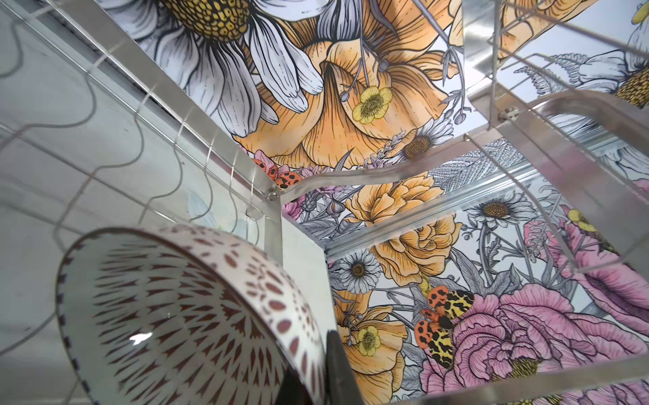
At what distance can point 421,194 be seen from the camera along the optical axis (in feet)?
1.886

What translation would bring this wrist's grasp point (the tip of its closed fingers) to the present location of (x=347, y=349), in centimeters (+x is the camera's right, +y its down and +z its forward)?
(7.6, 26.5, 47.3)

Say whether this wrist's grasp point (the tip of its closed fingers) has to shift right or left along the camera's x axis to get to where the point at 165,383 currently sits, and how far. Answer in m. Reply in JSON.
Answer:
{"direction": "left", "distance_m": 0.077}

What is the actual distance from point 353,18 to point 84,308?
348mm

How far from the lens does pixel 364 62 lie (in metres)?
0.316

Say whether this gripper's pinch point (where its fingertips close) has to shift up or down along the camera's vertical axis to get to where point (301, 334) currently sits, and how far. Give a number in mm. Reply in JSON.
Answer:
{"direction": "up", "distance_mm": 17}

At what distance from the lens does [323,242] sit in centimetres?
68.6

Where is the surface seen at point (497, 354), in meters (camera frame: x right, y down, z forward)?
(0.344, 0.251, 0.435)

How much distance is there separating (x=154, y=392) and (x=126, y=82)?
24.7cm

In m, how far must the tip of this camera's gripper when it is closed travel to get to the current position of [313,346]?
0.027

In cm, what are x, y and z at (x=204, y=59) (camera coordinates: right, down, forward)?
(-14.2, -18.3, 28.5)

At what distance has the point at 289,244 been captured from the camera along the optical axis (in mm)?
465

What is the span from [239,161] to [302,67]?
0.147 meters

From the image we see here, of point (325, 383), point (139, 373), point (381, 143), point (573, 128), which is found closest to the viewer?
point (325, 383)

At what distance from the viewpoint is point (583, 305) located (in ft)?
1.341

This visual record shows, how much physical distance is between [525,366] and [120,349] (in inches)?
23.36

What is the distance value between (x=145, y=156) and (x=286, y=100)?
0.204 m

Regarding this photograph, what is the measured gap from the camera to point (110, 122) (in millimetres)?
188

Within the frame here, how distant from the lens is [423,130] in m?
0.423

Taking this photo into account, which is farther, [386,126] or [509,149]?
[509,149]

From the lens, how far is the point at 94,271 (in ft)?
0.294

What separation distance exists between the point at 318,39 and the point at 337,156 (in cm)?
18.6

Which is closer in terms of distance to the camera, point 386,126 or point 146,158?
point 146,158

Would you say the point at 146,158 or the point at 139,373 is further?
the point at 146,158

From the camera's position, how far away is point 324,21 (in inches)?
10.77

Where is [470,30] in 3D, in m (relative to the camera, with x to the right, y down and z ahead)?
(0.139, -0.158, 0.207)

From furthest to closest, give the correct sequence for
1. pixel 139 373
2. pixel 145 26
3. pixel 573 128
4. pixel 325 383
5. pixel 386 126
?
pixel 573 128 → pixel 386 126 → pixel 145 26 → pixel 139 373 → pixel 325 383
